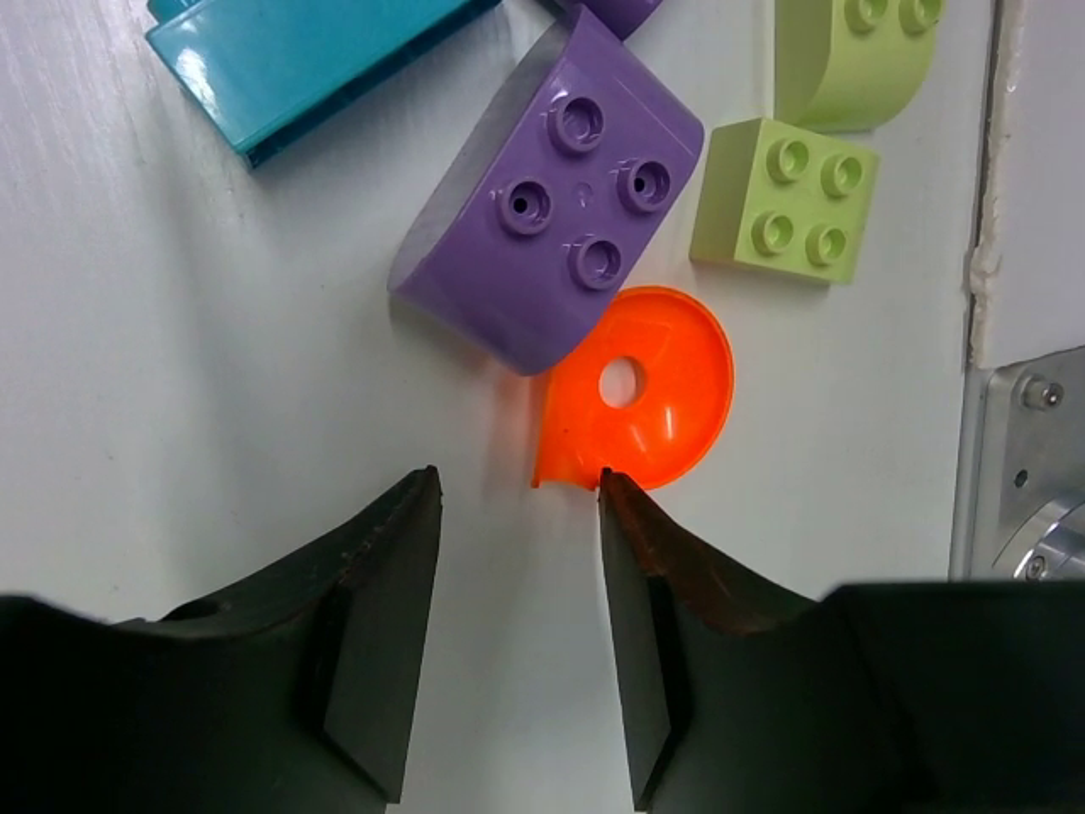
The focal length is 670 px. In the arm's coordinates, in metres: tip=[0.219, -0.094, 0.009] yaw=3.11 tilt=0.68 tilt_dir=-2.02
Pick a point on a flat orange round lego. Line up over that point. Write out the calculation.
Flat orange round lego: pixel (639, 392)
Spot straight below the gripper: (504, 471)
Gap right in the picture ~ 0.035 m
Gap up in the picture ~ 0.017 m
Picture right, in the arm's axes = (cos(yaw), sin(yaw)) = (cos(3.11), sin(3.11)) = (-1.000, 0.032)
Picture up, in the arm's axes = (-sin(yaw), cos(yaw)) = (-0.032, -1.000)
Move = gap right * picture right + gap up * picture up = 0.035 * (-1.000, 0.032) + 0.017 * (-0.032, -1.000) = (-0.036, -0.016) m
Target = tip + move = (0.219, -0.094) + (-0.036, -0.016) = (0.183, -0.110) m
Distance to move = sqrt((-0.036)**2 + (-0.016)**2) = 0.039 m
Lined up before the move (within 0.02 m)? 0.039 >= 0.02, so no
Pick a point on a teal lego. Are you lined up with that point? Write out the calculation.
Teal lego: pixel (304, 50)
Spot straight below the gripper: (504, 471)
Gap right in the picture ~ -0.037 m
Gap up in the picture ~ 0.083 m
Picture right, in the arm's axes = (cos(yaw), sin(yaw)) = (cos(3.11), sin(3.11)) = (-1.000, 0.032)
Picture up, in the arm's axes = (-sin(yaw), cos(yaw)) = (-0.032, -1.000)
Move = gap right * picture right + gap up * picture up = -0.037 * (-1.000, 0.032) + 0.083 * (-0.032, -1.000) = (0.034, -0.084) m
Target = tip + move = (0.219, -0.094) + (0.034, -0.084) = (0.253, -0.178) m
Distance to move = sqrt(0.034**2 + (-0.084)**2) = 0.091 m
Lined up (within 0.02 m)? 0.091 >= 0.02, so no
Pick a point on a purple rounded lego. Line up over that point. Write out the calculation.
Purple rounded lego: pixel (551, 212)
Spot straight below the gripper: (504, 471)
Gap right in the picture ~ -0.001 m
Gap up in the picture ~ 0.059 m
Picture right, in the arm's axes = (cos(yaw), sin(yaw)) = (cos(3.11), sin(3.11)) = (-1.000, 0.032)
Picture up, in the arm's axes = (-sin(yaw), cos(yaw)) = (-0.032, -1.000)
Move = gap right * picture right + gap up * picture up = -0.001 * (-1.000, 0.032) + 0.059 * (-0.032, -1.000) = (-0.001, -0.059) m
Target = tip + move = (0.219, -0.094) + (-0.001, -0.059) = (0.218, -0.153) m
Distance to move = sqrt((-0.001)**2 + (-0.059)**2) = 0.059 m
Lined up before the move (within 0.02 m)? 0.059 >= 0.02, so no
